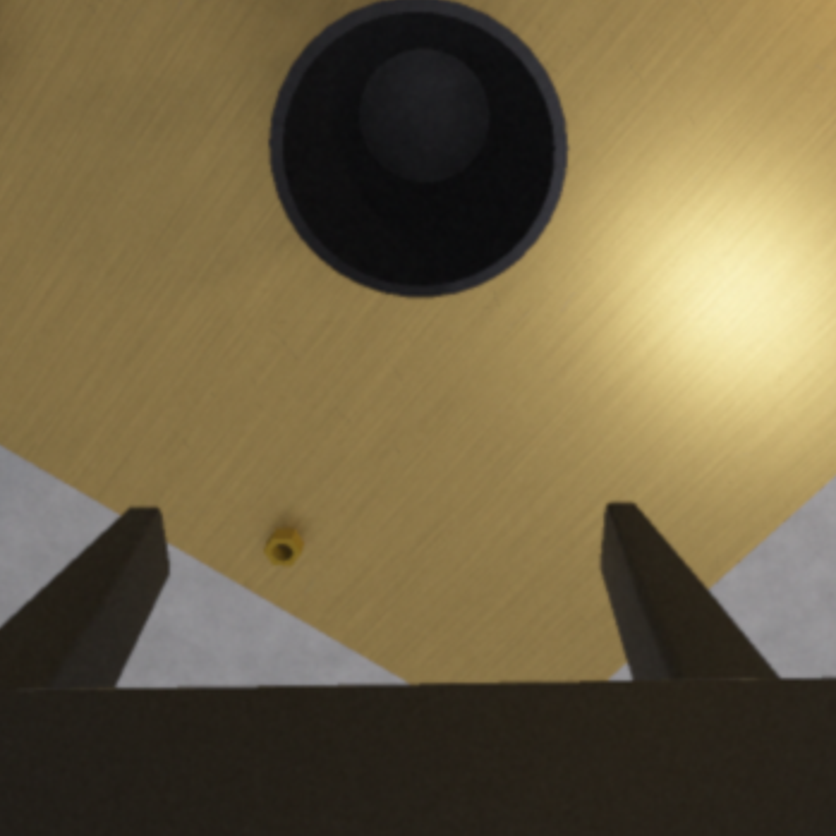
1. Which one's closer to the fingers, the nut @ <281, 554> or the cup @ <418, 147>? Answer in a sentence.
Given the nut @ <281, 554> and the cup @ <418, 147>, the closer one to the gripper is the cup.
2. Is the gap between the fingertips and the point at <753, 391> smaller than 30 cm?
yes
